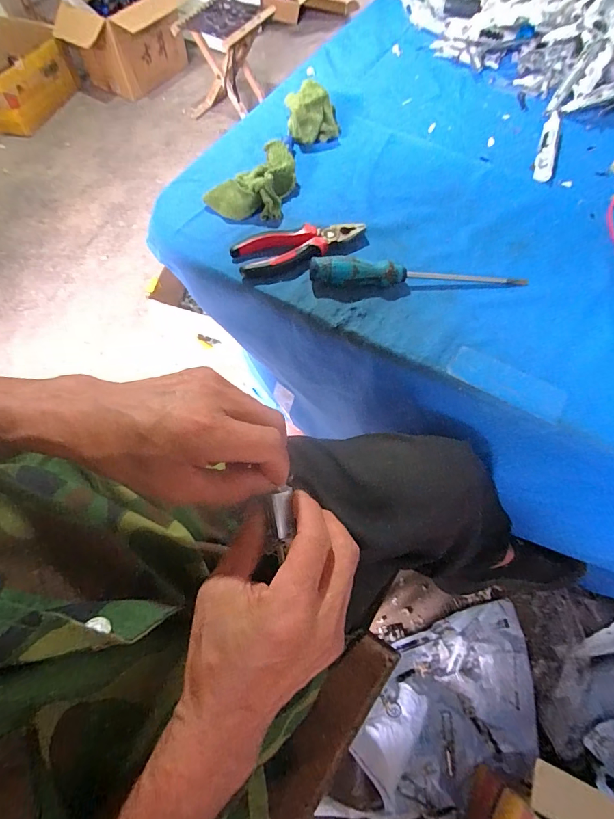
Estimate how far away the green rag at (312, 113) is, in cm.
56.4
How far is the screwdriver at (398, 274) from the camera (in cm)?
44.2
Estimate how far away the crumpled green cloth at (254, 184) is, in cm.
51.4
